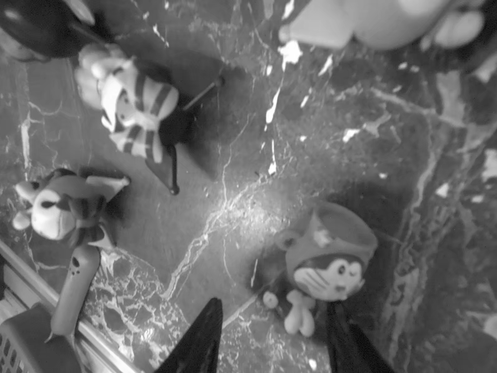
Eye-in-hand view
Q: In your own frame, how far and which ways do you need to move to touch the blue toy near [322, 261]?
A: Travel 1.7 cm right, 3.8 cm up and 1.2 cm back.
